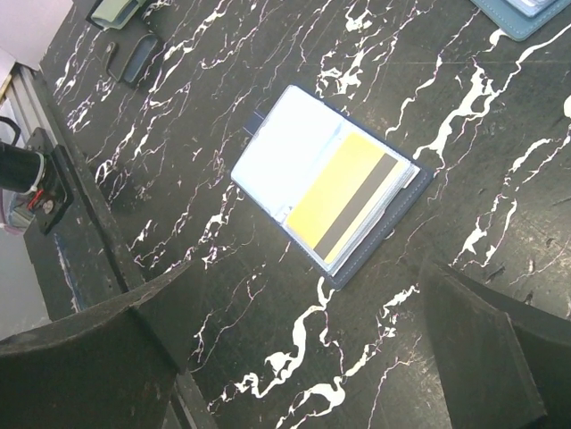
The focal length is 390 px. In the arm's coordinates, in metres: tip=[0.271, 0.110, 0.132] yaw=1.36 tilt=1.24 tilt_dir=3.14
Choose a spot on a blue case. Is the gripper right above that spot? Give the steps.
Blue case: pixel (517, 24)
Going straight down, the gripper lands at: (407, 296)
Error right in the picture ≈ 0.090 m
Error up in the picture ≈ 0.167 m
Picture right, in the arm's axes = (cos(yaw), sin(yaw)) = (cos(1.36), sin(1.36)) = (0.209, 0.978)
Picture up, in the arm's axes = (-sin(yaw), cos(yaw)) = (-0.978, 0.209)
Move = error right × picture right + error up × picture up = 0.090 × (0.209, 0.978) + 0.167 × (-0.978, 0.209) = (-0.145, 0.123) m
Target = tip + move = (0.271, 0.110) + (-0.145, 0.123) = (0.126, 0.233) m
Length of the move = √((-0.145)² + 0.123²) = 0.190 m
Lined up (within 0.02 m)? 0.190 ≥ 0.02, so no
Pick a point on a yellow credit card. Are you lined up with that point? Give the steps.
Yellow credit card: pixel (361, 170)
Going straight down, the gripper lands at: (407, 296)
Error right in the picture ≈ -0.022 m
Error up in the picture ≈ 0.088 m
Picture right, in the arm's axes = (cos(yaw), sin(yaw)) = (cos(1.36), sin(1.36)) = (0.209, 0.978)
Picture up, in the arm's axes = (-sin(yaw), cos(yaw)) = (-0.978, 0.209)
Move = error right × picture right + error up × picture up = -0.022 × (0.209, 0.978) + 0.088 × (-0.978, 0.209) = (-0.091, -0.003) m
Target = tip + move = (0.271, 0.110) + (-0.091, -0.003) = (0.180, 0.107) m
Length of the move = √((-0.091)² + (-0.003)²) = 0.091 m
Lined up (within 0.02 m)? 0.091 ≥ 0.02, so no
